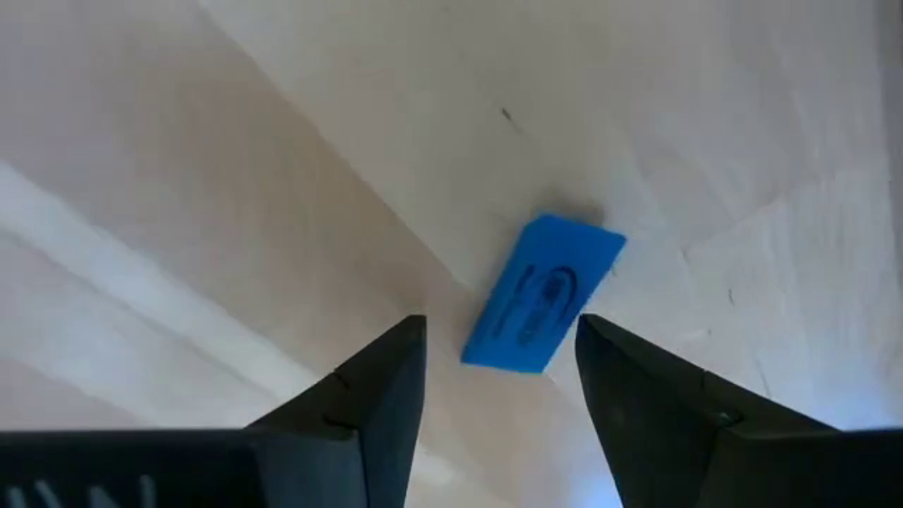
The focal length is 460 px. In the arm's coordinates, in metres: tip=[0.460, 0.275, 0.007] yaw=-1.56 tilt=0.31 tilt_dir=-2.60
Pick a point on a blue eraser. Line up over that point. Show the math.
Blue eraser: at (566, 251)
Where the gripper would land: (496, 333)
Error right in the picture: about 0.015 m
Error up in the picture: about 0.022 m
Picture right, in the arm's axes = (cos(yaw), sin(yaw)) = (cos(-1.56), sin(-1.56)) = (0.011, -1.000)
Picture up, in the arm's axes = (-sin(yaw), cos(yaw)) = (1.000, 0.011)
Move = error right * picture right + error up * picture up = 0.015 * (0.011, -1.000) + 0.022 * (1.000, 0.011) = (0.022, -0.015) m
New position = tip + move = (0.460, 0.275) + (0.022, -0.015) = (0.482, 0.260) m
Length of the move = sqrt(0.022^2 + (-0.015)^2) = 0.027 m
Lined up to begin with (within 0.02 m)? 0.027 >= 0.02, so no
